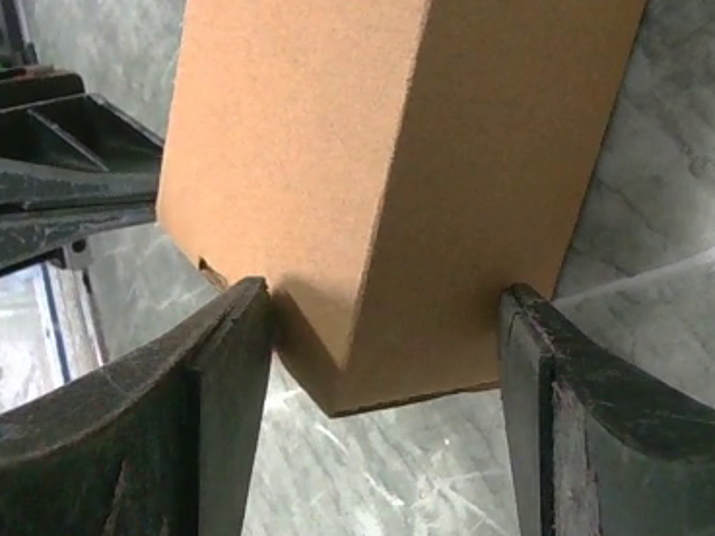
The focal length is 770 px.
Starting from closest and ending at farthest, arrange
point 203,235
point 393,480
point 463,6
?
point 463,6, point 203,235, point 393,480

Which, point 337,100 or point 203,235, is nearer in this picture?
point 337,100

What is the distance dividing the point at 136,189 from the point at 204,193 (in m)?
0.071

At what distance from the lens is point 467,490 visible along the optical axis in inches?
7.38

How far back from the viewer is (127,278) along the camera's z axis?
1.285ft

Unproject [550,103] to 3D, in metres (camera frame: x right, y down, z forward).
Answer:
(0.034, -0.029, 0.131)

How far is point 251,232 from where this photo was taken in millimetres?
159

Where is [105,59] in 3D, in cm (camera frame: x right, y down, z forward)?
(-13.5, -11.3, 41.2)

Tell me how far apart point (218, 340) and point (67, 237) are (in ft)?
0.493

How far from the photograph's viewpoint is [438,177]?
0.126m

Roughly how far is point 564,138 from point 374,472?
12.0 centimetres

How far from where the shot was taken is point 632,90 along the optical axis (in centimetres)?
14.1

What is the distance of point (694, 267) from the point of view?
0.435ft

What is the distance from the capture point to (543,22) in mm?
122

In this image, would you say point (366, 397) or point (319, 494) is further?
point (319, 494)

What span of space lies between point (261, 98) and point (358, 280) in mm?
48

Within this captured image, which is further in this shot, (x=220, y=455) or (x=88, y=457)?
(x=220, y=455)

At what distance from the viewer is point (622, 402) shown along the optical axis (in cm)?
8.0

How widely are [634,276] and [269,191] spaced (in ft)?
0.240

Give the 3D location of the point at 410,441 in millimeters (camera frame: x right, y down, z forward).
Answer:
(14, 45, 204)

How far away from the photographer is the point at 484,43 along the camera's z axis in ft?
0.390

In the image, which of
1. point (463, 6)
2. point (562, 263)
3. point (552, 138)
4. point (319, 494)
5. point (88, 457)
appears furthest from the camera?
point (319, 494)
